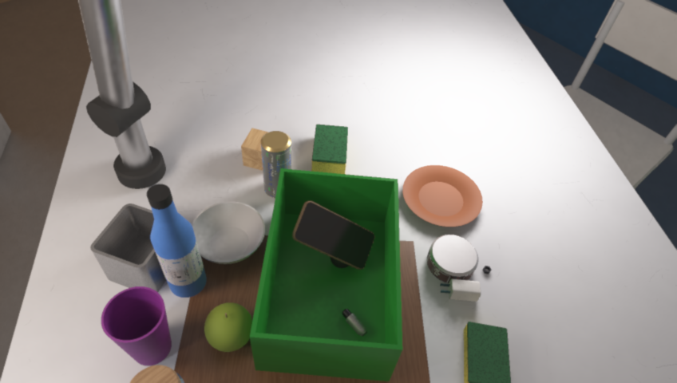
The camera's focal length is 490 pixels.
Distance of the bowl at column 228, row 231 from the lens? About 87.9 centimetres
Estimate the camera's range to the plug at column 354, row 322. About 76.6 centimetres
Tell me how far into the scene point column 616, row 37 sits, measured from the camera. About 170.1 centimetres
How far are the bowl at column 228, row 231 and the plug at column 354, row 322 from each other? About 28.3 centimetres
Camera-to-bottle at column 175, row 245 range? About 68.8 centimetres
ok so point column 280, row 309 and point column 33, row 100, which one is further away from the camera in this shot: Point column 33, row 100
